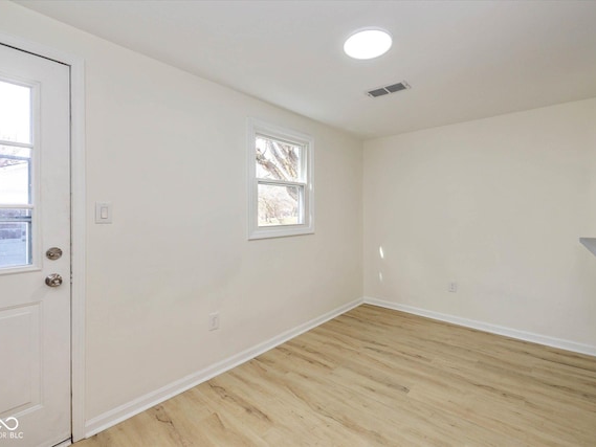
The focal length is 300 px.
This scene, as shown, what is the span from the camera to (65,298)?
5.66 feet

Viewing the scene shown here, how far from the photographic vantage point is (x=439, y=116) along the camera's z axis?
3.09 meters

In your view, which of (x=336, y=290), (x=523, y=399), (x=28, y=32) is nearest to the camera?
(x=28, y=32)

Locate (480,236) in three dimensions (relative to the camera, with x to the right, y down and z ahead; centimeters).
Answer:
(202, 14, 321)

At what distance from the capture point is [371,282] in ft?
13.7

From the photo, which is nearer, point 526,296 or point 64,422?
point 64,422

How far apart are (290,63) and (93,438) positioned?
262cm

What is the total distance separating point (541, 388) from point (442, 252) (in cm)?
162

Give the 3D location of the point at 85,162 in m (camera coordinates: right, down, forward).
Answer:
(-1.22, -0.35, 1.77)

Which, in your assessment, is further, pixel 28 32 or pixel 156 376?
pixel 156 376

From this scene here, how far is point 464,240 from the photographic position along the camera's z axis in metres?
3.33

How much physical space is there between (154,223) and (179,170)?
1.39 ft

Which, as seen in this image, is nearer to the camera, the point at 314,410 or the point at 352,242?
the point at 314,410

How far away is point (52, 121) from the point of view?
1667mm

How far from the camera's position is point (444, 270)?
137 inches

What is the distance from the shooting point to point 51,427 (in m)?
1.69

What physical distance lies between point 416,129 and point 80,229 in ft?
11.3

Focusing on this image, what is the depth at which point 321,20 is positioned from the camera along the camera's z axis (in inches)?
62.8

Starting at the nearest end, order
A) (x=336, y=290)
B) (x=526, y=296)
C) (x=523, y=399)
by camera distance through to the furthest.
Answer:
(x=523, y=399)
(x=526, y=296)
(x=336, y=290)

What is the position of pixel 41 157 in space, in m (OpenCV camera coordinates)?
(-1.35, -0.35, 1.63)

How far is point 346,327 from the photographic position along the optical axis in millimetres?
3358

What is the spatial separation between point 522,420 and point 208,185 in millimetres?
2648

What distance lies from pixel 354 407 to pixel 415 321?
1801 millimetres
